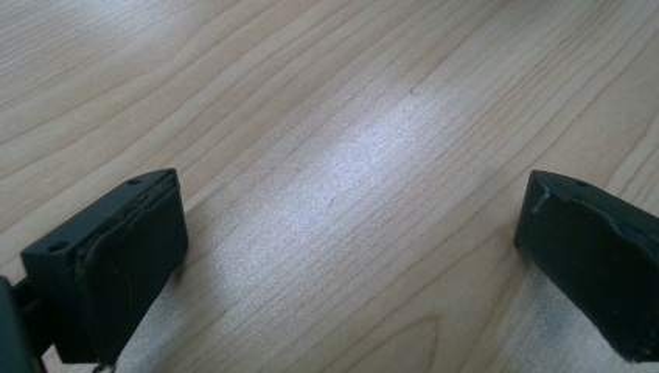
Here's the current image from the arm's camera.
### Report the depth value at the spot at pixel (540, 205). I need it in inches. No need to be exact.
Roughly 3 inches.

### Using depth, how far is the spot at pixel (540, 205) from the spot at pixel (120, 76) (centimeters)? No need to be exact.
approx 13 centimeters

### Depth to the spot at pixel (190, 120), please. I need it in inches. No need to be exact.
I'd estimate 4 inches.

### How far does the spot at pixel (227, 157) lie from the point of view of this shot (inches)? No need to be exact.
4 inches, roughly.

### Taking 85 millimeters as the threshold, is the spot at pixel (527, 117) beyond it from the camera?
yes

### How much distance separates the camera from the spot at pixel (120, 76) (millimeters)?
It's about 117 millimeters away.

